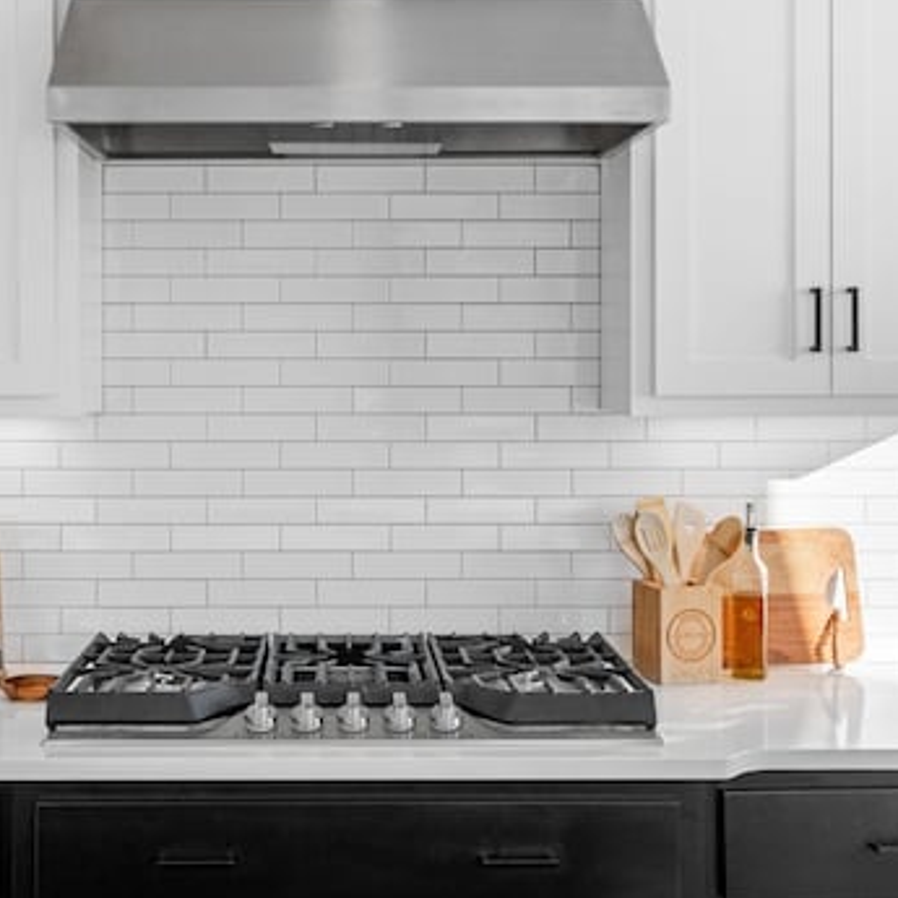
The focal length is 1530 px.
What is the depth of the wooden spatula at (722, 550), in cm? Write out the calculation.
Edges: (693, 574), (743, 526)
Real size: about 12.6 cm
Size in pixels = sqrt((743 - 693)^2 + (574 - 526)^2) = 69 px
Distance = focal length * real size / size in pixels = 1530 * 12.6 / 69 = 279.4 cm
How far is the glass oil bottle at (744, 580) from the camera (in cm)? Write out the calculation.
Edges: (749, 502), (749, 680)
Real size: about 31.5 cm
Size in pixels = 680 - 502 = 178 px
Distance = focal length * real size / size in pixels = 1530 * 31.5 / 178 = 270.8 cm
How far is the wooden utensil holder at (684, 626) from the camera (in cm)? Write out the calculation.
Edges: (678, 585), (678, 684)
Real size: about 17.3 cm
Size in pixels = 684 - 585 = 99 px
Distance = focal length * real size / size in pixels = 1530 * 17.3 / 99 = 267.4 cm
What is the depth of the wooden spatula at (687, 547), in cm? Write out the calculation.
Edges: (682, 501), (691, 583)
Real size: about 15.2 cm
Size in pixels = sqrt((691 - 682)^2 + (583 - 501)^2) = 82 px
Distance = focal length * real size / size in pixels = 1530 * 15.2 / 82 = 283.6 cm
